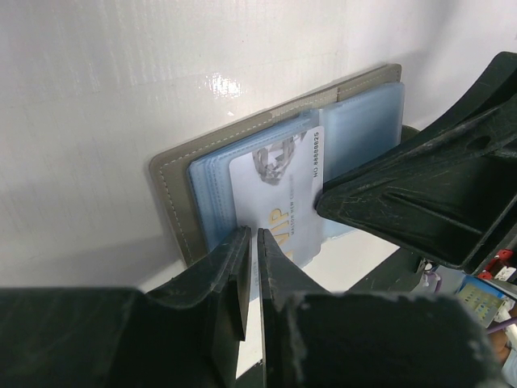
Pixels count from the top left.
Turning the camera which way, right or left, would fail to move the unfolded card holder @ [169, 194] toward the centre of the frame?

right

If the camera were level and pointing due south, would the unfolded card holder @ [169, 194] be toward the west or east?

east

